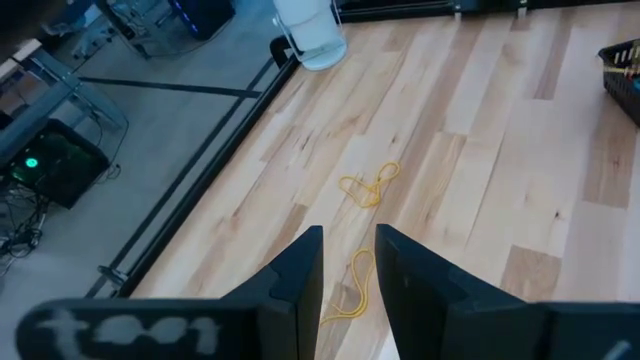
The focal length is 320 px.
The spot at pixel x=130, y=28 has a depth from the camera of 10.8 ft.
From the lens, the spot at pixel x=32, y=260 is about 7.1 ft away.
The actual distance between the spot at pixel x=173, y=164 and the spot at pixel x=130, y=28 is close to 6.8 ft.
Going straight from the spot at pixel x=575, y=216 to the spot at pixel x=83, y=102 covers 11.3 ft.
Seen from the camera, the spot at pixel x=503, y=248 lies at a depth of 1.2 ft.
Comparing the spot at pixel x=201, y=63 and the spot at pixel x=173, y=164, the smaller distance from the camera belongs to the spot at pixel x=173, y=164.
